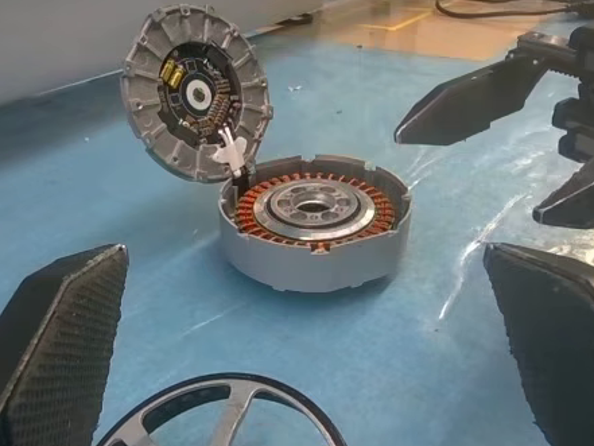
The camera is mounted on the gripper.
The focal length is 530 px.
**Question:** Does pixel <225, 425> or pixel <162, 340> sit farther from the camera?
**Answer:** Pixel <162, 340>.

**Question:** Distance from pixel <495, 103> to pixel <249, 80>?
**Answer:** About 0.131 m.

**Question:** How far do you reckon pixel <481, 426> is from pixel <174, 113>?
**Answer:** About 0.202 m.

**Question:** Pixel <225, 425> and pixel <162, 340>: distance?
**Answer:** About 0.086 m.

